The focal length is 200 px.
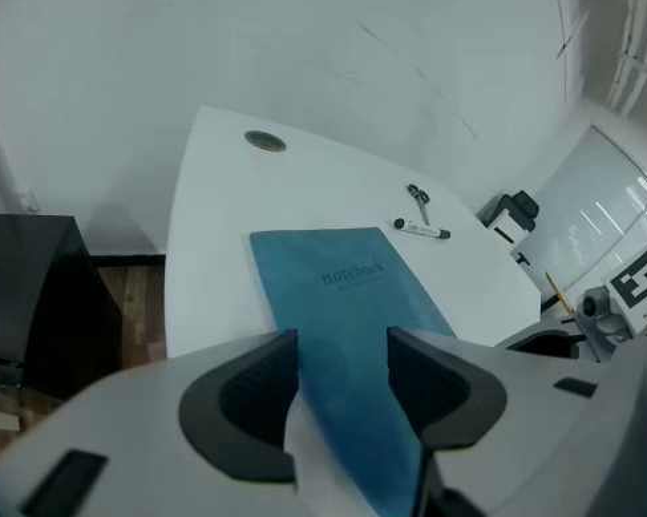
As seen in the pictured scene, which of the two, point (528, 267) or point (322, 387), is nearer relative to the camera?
point (322, 387)

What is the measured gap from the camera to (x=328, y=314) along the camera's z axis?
0.139 meters

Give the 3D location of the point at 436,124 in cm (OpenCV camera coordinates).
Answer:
(51.0, -60.5, 70.2)

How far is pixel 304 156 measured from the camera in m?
0.303

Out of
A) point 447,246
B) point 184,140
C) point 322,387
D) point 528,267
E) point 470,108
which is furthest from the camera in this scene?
point 528,267

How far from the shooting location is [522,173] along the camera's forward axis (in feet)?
4.920

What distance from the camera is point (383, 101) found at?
0.558 m

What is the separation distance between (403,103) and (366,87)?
0.186 metres

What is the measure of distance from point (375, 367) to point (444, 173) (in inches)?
49.82

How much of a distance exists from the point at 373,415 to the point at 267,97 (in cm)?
66.5

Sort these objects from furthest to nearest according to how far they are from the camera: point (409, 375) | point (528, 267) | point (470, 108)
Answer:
point (528, 267), point (470, 108), point (409, 375)

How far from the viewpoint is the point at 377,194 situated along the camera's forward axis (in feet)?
1.087

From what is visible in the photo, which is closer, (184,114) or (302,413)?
(302,413)

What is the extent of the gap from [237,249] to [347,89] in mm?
637

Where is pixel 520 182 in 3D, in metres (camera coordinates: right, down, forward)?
(2.402, -0.862, 1.676)

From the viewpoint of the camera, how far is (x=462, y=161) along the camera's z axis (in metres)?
0.984

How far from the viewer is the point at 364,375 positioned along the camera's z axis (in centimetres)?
12.6

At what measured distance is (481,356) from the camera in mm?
65

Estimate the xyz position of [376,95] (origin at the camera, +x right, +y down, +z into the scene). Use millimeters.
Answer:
(171, -552, 530)

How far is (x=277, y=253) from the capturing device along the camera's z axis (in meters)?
0.155

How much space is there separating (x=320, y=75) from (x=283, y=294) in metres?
0.619

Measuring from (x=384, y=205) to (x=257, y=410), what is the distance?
0.310m

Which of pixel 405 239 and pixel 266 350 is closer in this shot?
pixel 266 350
